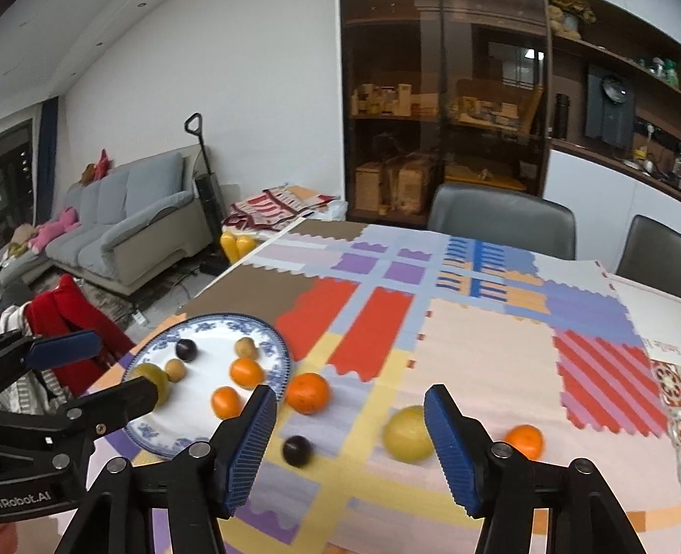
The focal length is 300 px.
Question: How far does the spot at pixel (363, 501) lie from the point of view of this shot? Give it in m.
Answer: roughly 0.191 metres

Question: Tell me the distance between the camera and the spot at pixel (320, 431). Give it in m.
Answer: roughly 0.252 metres

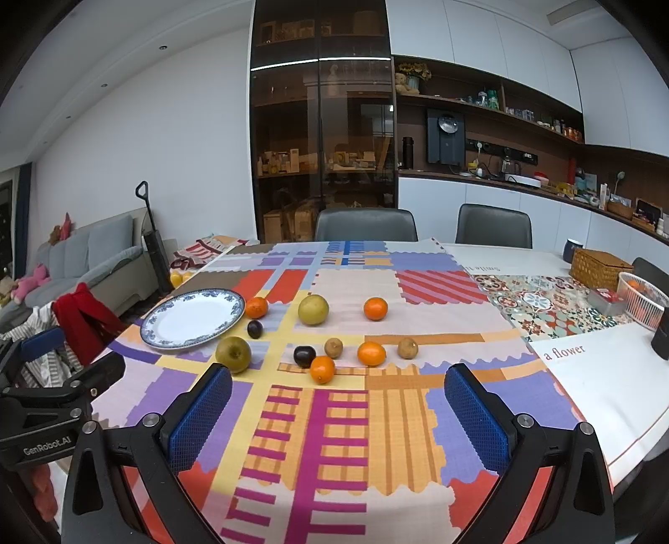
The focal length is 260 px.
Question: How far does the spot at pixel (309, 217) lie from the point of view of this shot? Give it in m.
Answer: roughly 1.539 metres

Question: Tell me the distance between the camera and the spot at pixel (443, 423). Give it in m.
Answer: roughly 0.233 metres

